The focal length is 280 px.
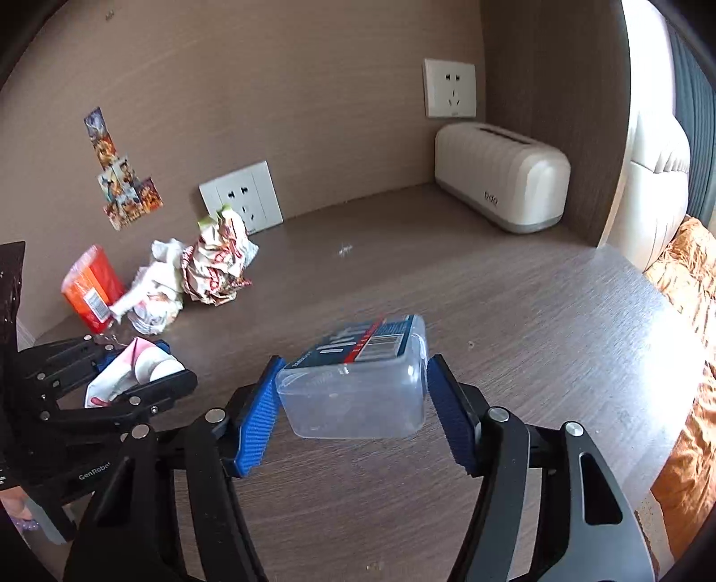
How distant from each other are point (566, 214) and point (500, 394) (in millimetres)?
262

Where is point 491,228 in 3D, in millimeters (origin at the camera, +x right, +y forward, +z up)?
(149, 273, 73)

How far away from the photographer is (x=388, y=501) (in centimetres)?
11.2

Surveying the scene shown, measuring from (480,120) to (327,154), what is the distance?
23.5cm

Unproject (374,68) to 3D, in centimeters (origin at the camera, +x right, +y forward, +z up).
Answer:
(2.0, 24.1, 26.4)

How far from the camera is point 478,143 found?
0.25 m

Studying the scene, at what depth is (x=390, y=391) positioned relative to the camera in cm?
9.3

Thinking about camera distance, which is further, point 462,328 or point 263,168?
point 263,168

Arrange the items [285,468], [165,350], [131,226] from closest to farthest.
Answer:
[285,468] < [165,350] < [131,226]

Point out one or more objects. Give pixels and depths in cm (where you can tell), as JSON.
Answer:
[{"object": "tilted clear plastic box", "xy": [358, 394]}, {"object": "cup", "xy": [148, 363], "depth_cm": 13.3}]

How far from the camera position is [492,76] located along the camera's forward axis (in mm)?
261

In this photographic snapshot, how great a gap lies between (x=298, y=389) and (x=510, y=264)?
0.726 ft

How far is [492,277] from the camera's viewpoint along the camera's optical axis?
0.719 ft

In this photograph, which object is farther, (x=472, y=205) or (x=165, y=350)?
(x=472, y=205)

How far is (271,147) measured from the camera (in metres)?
0.27

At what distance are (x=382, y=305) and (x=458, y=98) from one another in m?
0.31

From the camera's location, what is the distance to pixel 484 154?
247mm

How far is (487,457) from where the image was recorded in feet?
0.20
